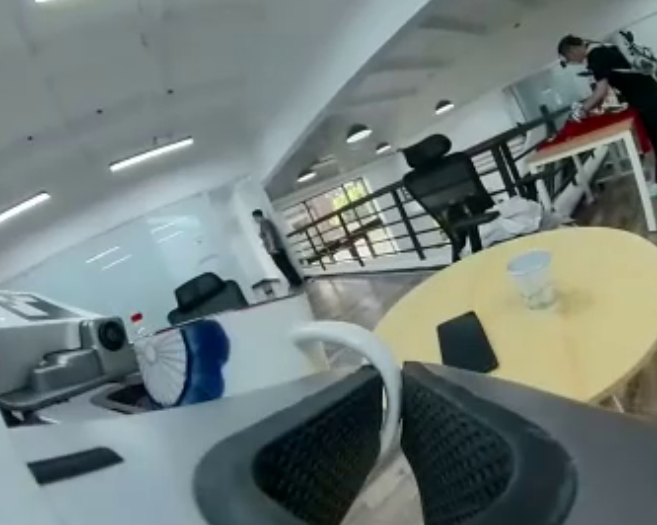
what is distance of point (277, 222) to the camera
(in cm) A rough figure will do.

~558 centimetres.

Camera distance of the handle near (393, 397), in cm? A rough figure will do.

~10 centimetres.

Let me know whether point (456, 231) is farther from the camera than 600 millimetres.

Yes.

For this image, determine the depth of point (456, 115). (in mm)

~4499 millimetres.

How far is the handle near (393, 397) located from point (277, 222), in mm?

~5614 millimetres.

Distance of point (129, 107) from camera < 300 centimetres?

No.

